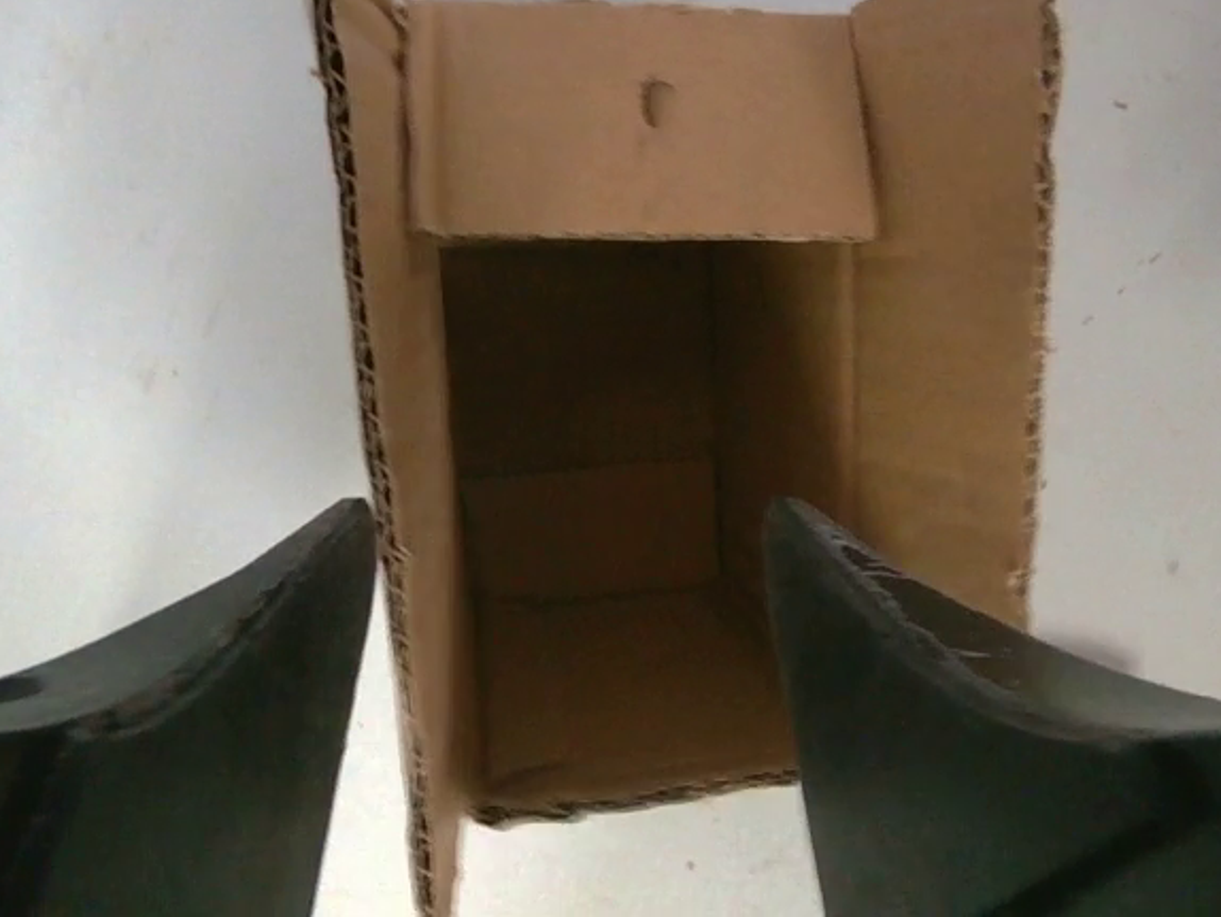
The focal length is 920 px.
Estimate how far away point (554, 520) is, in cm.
32.2
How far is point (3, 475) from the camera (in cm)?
31.4
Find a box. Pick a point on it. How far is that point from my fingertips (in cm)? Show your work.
Where the fingertips would meet: at (569, 518), depth ≈ 14.9 cm
Box: at (694, 209), depth ≈ 18.4 cm
Forward = object depth - fingertip depth = 18.4 - 14.9 = 3.5 cm
Right of the fingertips ≈ 2.4 cm
Down from the fingertips ≈ -5.8 cm
Straight-line distance = √(forward² + right² + down²) = √(3.5² + 2.4² + (-5.8)²) = 7.2 cm
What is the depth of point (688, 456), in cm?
32.5
